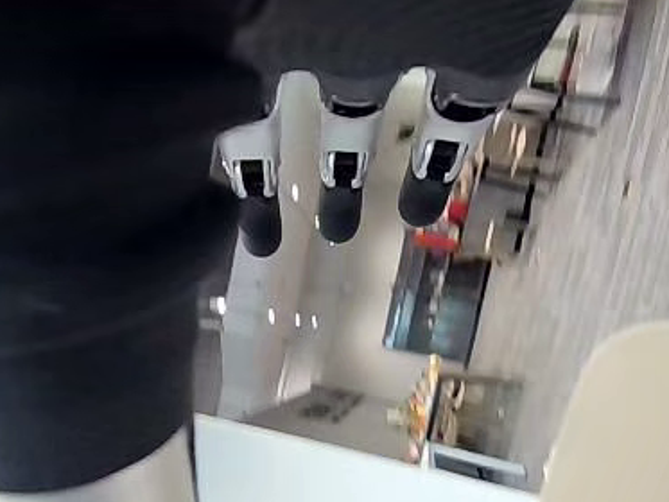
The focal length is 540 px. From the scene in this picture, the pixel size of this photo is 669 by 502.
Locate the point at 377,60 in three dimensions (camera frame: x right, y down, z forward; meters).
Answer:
(0.005, -0.021, 0.064)

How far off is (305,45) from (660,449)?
45.5 cm

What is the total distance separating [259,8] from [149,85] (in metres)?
0.013

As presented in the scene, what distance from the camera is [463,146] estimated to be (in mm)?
158

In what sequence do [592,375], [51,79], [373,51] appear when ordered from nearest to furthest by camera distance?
1. [51,79]
2. [373,51]
3. [592,375]

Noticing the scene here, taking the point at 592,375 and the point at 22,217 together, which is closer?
the point at 22,217

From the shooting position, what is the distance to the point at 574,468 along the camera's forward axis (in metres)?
0.434

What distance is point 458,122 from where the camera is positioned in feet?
0.461

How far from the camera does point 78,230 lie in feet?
0.148

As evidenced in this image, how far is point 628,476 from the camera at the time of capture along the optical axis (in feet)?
1.349

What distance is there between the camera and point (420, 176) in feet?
0.582

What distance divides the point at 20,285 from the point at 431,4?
4.7 centimetres

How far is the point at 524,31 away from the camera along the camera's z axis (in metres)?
0.064

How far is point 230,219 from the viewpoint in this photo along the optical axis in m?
0.055

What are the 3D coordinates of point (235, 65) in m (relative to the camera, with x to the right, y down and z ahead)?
(-0.009, -0.016, 0.049)

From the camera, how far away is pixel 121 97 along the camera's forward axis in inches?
1.69

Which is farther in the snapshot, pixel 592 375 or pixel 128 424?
pixel 592 375

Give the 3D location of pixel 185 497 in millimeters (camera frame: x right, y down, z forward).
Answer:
(-17, 29, 61)

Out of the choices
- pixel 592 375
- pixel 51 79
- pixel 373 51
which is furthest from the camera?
pixel 592 375

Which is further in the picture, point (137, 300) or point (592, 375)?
point (592, 375)

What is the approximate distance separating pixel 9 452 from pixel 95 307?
0.019 meters

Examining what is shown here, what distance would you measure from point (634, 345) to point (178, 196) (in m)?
0.444

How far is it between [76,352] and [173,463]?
0.059 feet
